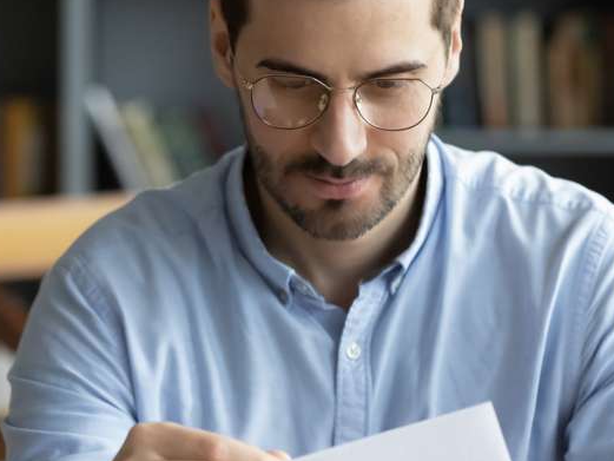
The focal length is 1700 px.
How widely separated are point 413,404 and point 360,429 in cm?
5

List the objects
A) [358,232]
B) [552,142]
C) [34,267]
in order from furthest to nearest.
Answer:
1. [552,142]
2. [34,267]
3. [358,232]

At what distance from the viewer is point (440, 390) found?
1.32m

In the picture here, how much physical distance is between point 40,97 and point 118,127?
360 millimetres

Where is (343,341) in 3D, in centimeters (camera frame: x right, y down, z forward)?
(3, 9, 132)

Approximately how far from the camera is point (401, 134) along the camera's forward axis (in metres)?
1.23

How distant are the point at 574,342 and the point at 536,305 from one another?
0.13 ft

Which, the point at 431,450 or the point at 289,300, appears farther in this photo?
the point at 289,300

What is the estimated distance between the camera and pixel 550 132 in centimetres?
384

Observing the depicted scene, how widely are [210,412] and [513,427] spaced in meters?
0.24

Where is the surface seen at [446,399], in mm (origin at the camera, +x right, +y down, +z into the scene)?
(108, 131, 1323)

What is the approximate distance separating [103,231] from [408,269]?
0.80 ft

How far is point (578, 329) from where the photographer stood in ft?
4.32

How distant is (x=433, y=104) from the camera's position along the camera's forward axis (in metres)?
1.24

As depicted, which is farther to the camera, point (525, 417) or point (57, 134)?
point (57, 134)

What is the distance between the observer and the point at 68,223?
8.59ft

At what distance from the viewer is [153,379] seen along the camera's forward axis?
4.30 ft

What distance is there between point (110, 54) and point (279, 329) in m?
2.85

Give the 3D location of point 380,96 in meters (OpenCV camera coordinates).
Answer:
(0.05, -0.10, 1.22)

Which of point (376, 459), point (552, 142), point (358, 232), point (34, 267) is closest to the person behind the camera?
point (376, 459)

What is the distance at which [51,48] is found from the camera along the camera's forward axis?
4086 millimetres

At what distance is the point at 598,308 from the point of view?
1.32 metres
